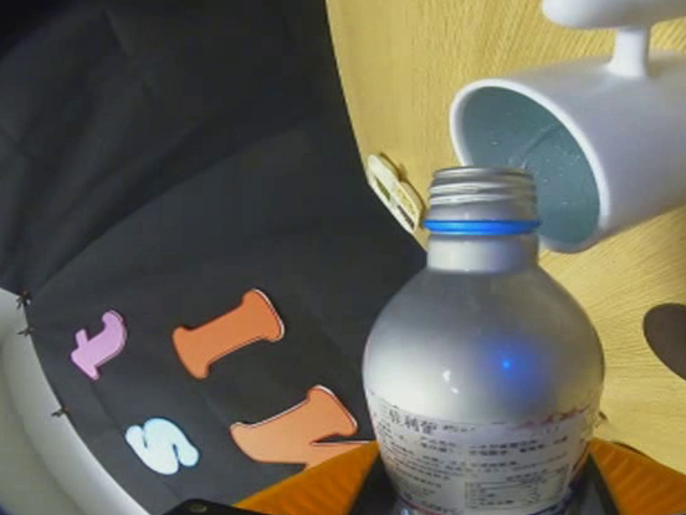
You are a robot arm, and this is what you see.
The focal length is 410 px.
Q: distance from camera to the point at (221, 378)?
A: Approximately 27.3 inches.
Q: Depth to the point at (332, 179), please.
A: Approximately 29.1 inches.
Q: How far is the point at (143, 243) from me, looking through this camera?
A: Approximately 29.7 inches.
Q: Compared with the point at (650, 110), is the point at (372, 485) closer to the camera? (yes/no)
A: No.
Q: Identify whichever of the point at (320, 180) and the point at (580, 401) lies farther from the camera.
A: The point at (320, 180).
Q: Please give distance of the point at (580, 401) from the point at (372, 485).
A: Approximately 2.7 inches.
